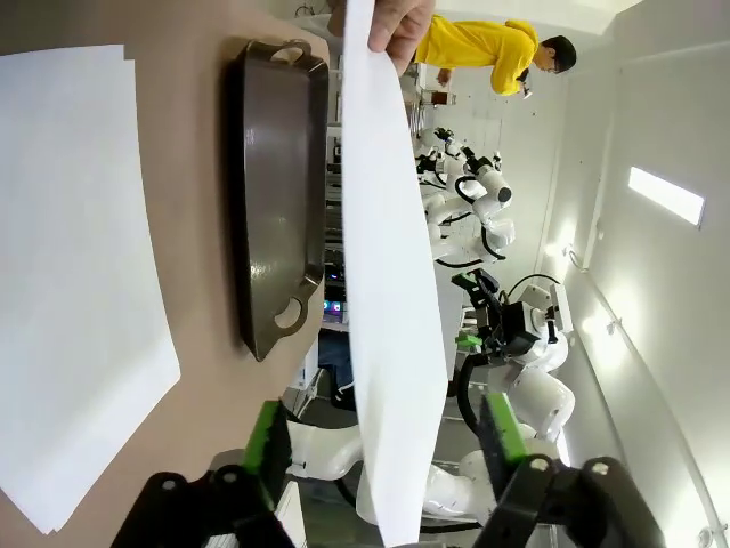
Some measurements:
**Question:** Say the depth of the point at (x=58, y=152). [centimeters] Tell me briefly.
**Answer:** The z-distance from the camera to the point at (x=58, y=152) is 20.0 centimeters.

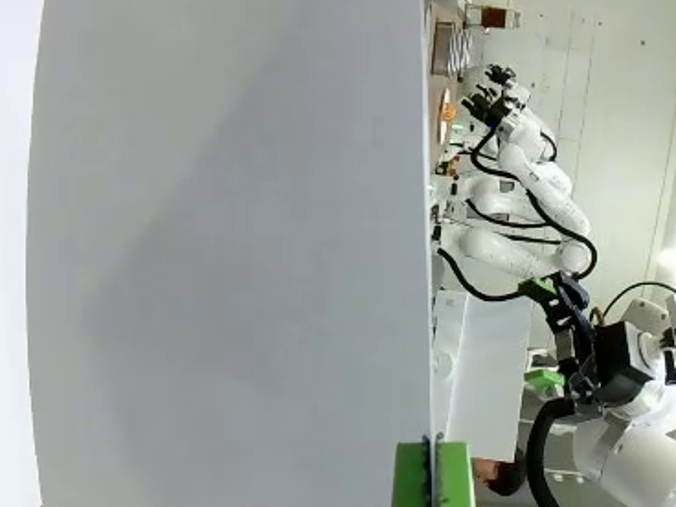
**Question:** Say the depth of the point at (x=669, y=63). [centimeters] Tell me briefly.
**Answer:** The z-distance from the camera to the point at (x=669, y=63) is 473.6 centimeters.

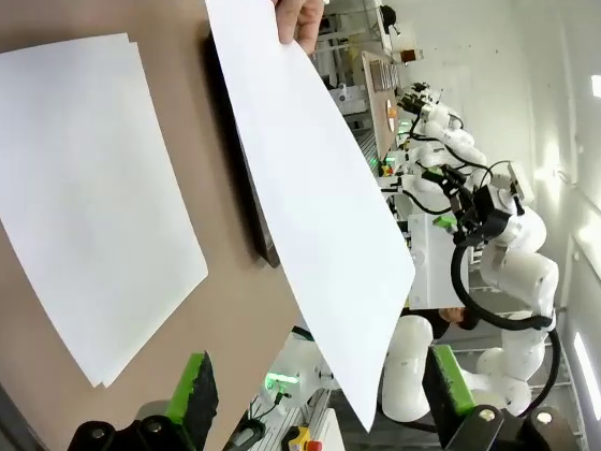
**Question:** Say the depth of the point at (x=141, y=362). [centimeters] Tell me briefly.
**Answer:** The z-distance from the camera to the point at (x=141, y=362) is 36.3 centimeters.

